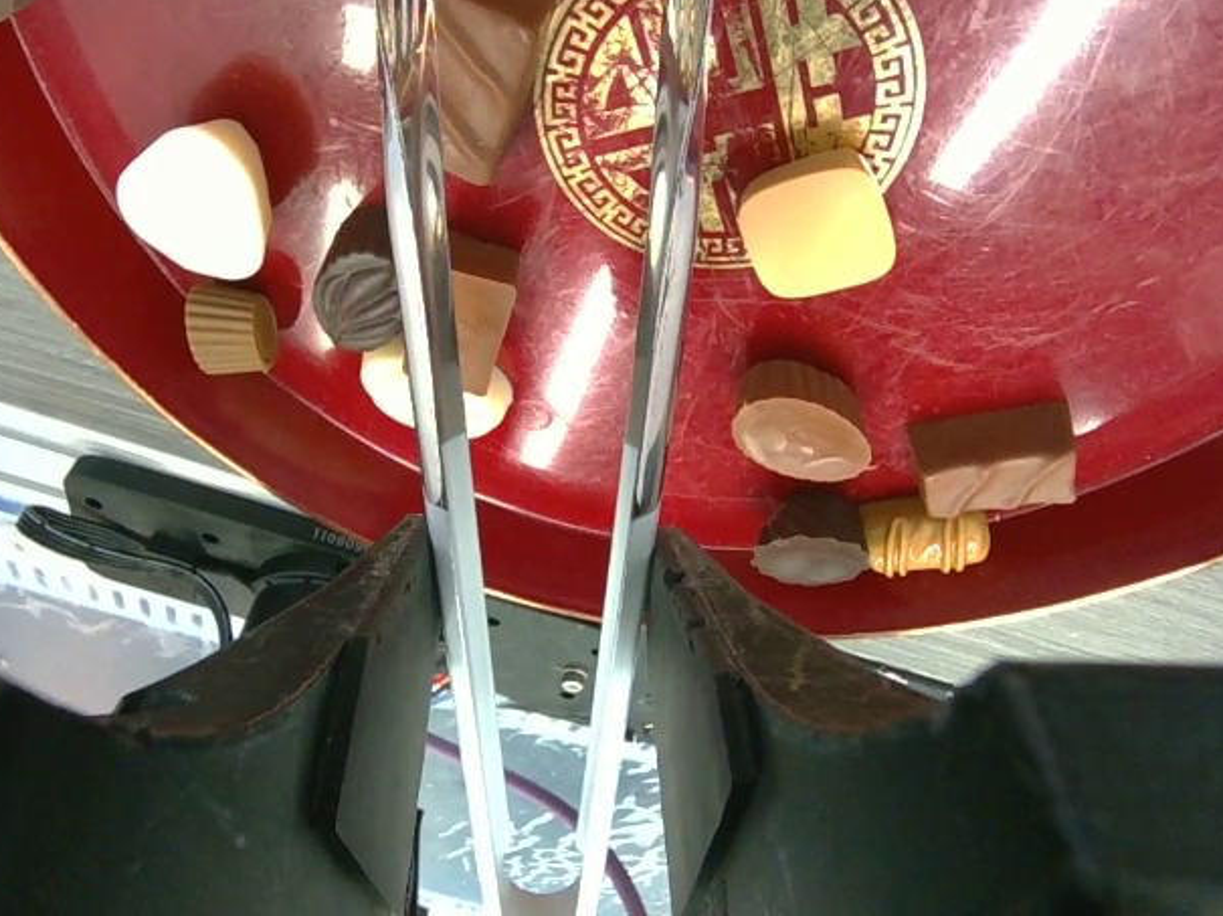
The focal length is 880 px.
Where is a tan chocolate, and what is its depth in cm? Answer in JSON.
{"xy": [918, 542], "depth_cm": 22.6}
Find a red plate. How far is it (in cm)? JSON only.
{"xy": [1126, 126], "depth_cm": 15.2}
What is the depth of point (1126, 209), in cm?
16.3
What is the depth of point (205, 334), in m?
0.206
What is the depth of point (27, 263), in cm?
18.9
